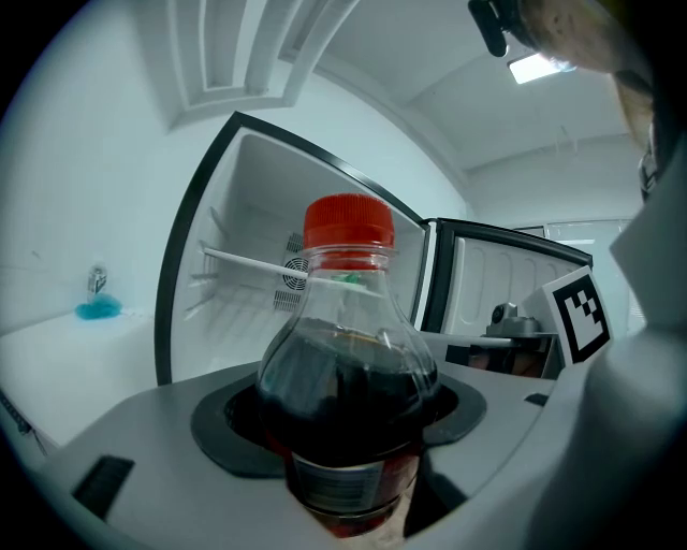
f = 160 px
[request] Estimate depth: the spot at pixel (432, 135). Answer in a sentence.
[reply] The spot at pixel (432, 135) appears at a camera distance of 141.7 cm.
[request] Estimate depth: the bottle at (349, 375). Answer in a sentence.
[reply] The bottle at (349, 375) appears at a camera distance of 7.6 cm.
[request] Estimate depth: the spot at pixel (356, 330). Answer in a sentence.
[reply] The spot at pixel (356, 330) appears at a camera distance of 9.0 cm.
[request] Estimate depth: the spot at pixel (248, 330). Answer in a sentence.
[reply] The spot at pixel (248, 330) appears at a camera distance of 34.1 cm.
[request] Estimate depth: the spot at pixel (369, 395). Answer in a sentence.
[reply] The spot at pixel (369, 395) appears at a camera distance of 7.3 cm.
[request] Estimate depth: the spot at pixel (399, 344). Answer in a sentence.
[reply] The spot at pixel (399, 344) appears at a camera distance of 8.6 cm.
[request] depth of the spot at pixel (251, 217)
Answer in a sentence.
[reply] Along the camera's viewing axis, the spot at pixel (251, 217) is 32.8 cm out.
